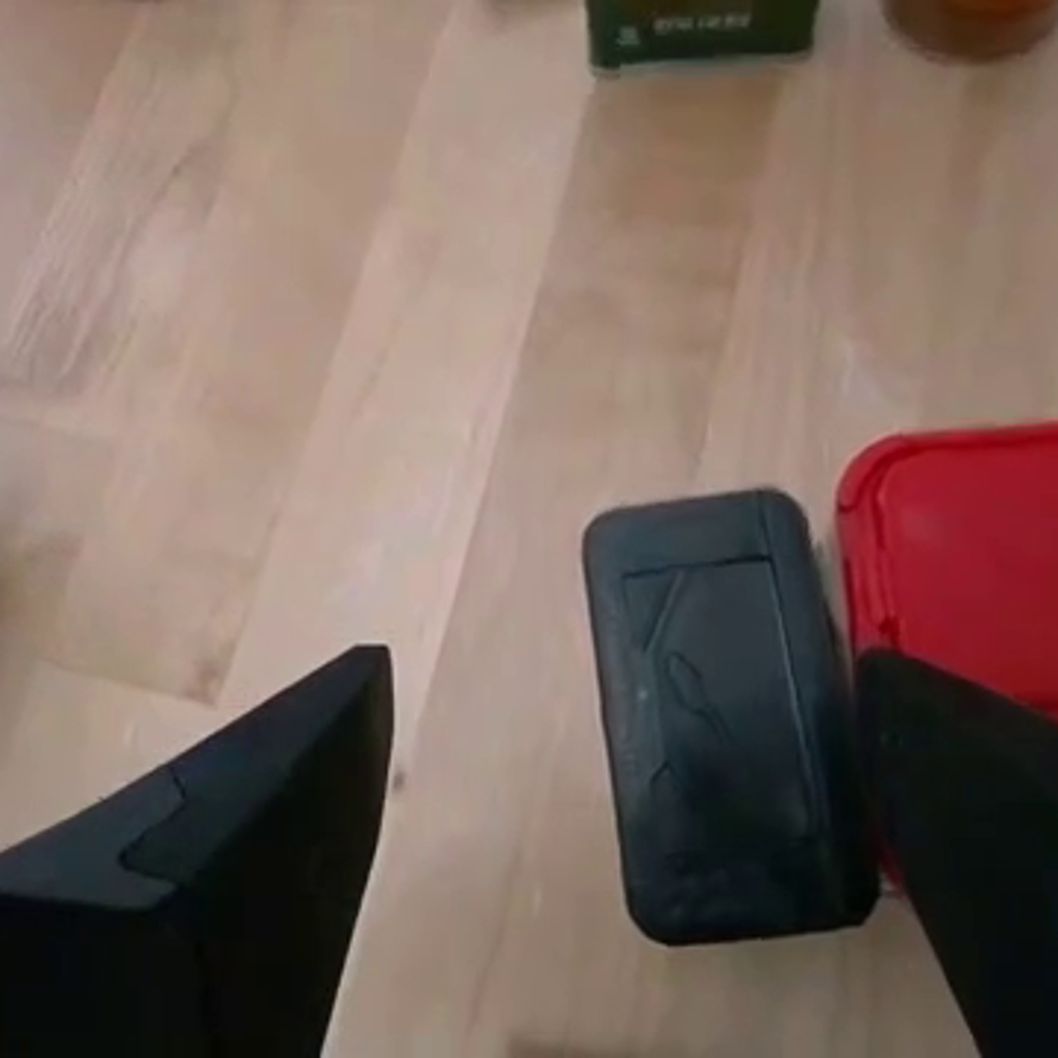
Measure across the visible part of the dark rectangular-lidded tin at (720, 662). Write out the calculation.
Physical size ~ 5.6 cm
Endpoints: (697, 496), (758, 936)
Apparent size = sqrt((758 - 697)**2 + (936 - 496)**2) = 444 px
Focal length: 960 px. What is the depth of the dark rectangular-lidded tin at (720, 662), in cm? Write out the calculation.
Distance from the camera = focal length * physical size / apparent size = 960 * 5.6 / 444 = 12.1 cm
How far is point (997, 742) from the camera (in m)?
0.079
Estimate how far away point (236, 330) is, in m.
0.243
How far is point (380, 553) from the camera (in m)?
0.220
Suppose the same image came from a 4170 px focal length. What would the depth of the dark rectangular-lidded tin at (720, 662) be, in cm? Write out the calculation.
Distance from the camera = focal length * physical size / apparent size = 4170 * 5.6 / 444 = 52.6 cm
